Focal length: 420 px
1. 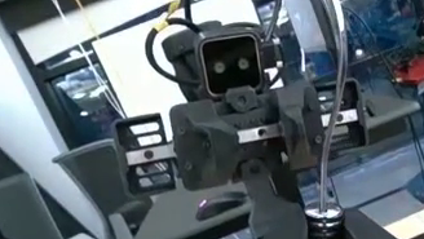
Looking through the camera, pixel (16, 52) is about 3.54m away.
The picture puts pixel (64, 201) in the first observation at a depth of 3.37m.
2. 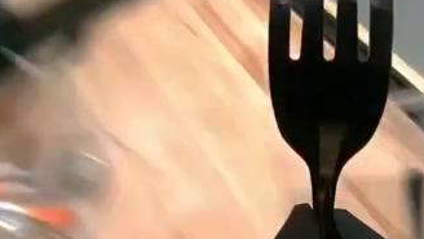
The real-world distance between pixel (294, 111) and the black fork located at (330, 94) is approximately 0.01m.
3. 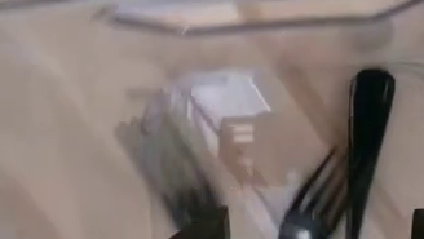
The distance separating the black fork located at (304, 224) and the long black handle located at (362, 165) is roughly 0.04m.
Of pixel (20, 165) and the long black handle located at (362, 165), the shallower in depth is the long black handle located at (362, 165).
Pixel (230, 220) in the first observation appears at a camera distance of 0.98m.
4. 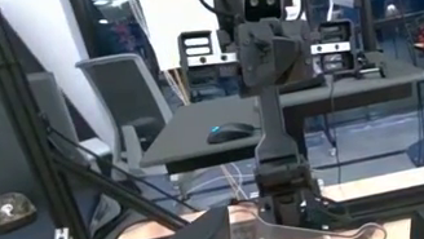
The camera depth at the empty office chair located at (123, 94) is 2.29m.
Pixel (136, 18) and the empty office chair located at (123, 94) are 1.45m apart.
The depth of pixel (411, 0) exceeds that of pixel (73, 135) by 1.38m.
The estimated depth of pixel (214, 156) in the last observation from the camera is 1.11m.
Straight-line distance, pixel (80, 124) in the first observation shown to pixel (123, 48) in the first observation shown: 0.78m.
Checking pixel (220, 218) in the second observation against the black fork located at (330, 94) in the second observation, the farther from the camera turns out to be pixel (220, 218) in the second observation.
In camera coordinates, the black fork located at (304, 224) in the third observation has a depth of 0.18m.
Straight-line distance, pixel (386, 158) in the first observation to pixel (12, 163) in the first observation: 2.93m.
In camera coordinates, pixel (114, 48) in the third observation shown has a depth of 0.20m.
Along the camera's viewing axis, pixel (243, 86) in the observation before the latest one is 0.19m out.
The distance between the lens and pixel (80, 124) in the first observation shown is 3.67m.
